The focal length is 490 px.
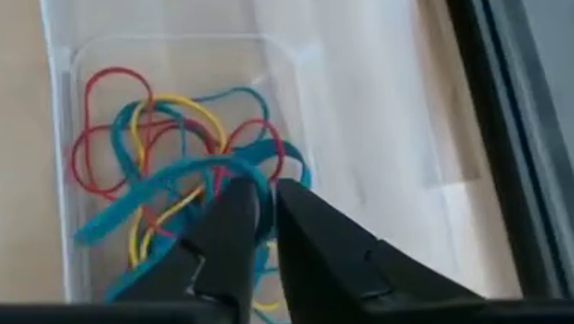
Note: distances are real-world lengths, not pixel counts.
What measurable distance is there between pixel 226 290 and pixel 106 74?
187 millimetres

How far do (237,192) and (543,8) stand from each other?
6.018 ft

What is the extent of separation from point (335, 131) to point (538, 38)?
62.79 inches

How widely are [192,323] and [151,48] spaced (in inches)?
8.62

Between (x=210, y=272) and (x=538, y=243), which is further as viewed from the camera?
(x=538, y=243)

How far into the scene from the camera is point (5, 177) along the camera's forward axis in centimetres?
20.0

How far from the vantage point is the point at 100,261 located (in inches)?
8.27

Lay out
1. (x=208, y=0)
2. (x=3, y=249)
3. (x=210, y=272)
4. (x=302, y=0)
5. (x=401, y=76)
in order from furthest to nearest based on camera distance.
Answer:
(x=401, y=76)
(x=302, y=0)
(x=208, y=0)
(x=3, y=249)
(x=210, y=272)

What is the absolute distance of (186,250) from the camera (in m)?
0.07

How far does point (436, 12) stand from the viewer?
0.32 m

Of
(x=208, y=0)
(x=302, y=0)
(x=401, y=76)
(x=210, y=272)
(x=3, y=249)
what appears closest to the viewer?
(x=210, y=272)

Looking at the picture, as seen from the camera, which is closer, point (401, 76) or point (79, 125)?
point (79, 125)

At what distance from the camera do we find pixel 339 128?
27.3 cm

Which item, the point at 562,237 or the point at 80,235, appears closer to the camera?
the point at 80,235

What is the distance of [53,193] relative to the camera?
20.8 cm

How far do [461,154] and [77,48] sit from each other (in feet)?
0.73

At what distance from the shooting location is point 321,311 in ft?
0.25

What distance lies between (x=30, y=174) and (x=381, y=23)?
21.1cm

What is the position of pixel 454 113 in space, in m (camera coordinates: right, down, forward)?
(0.099, -0.030, 0.308)

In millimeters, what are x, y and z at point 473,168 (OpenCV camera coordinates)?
(109, 3, 307)

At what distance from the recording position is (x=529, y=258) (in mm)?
301

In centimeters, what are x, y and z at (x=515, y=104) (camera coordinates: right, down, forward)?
(13.5, -3.5, 30.9)

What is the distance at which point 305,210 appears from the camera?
0.293 ft
